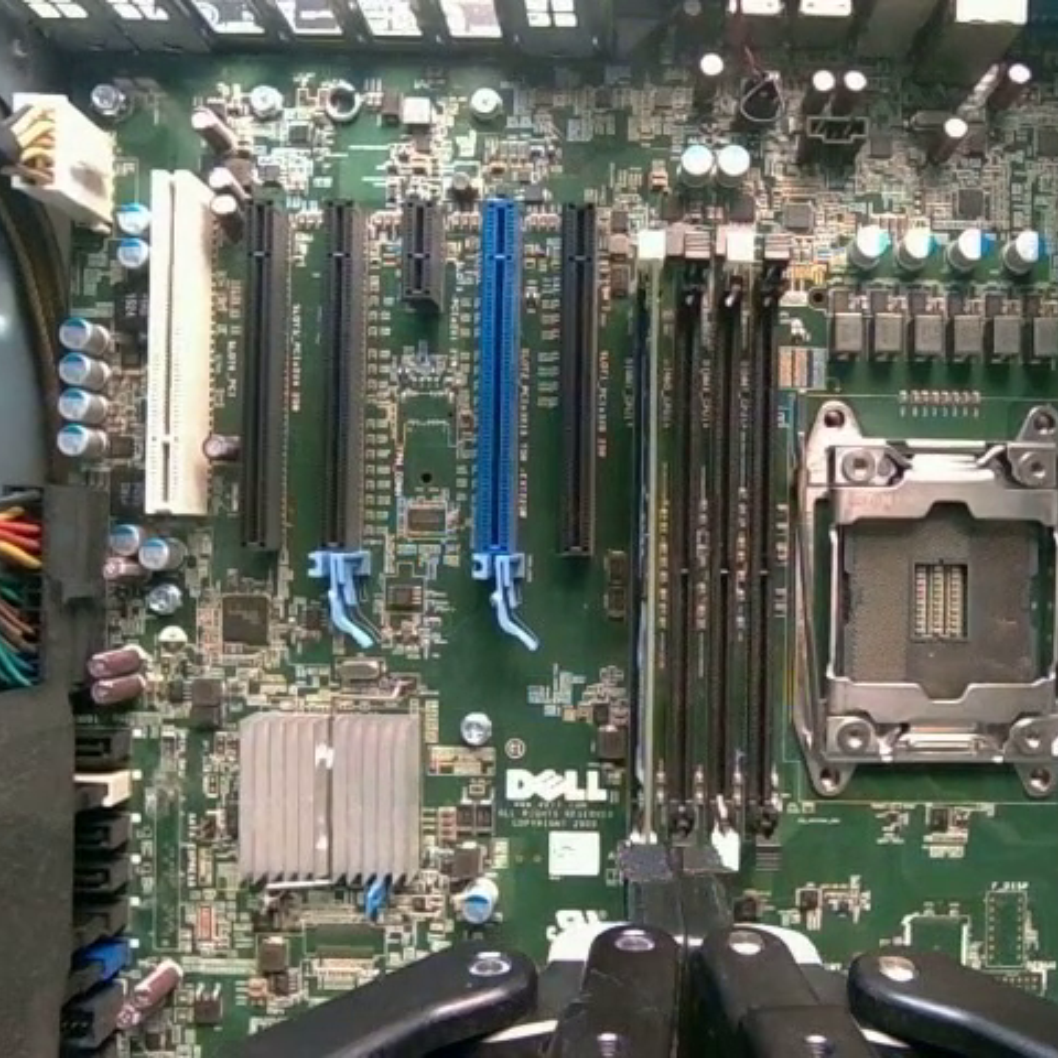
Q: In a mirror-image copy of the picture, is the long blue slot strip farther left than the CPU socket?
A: no
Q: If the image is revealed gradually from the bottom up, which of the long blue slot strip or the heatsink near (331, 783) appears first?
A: the heatsink
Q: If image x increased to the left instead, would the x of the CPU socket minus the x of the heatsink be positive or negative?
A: negative
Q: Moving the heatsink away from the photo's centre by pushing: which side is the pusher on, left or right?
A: right
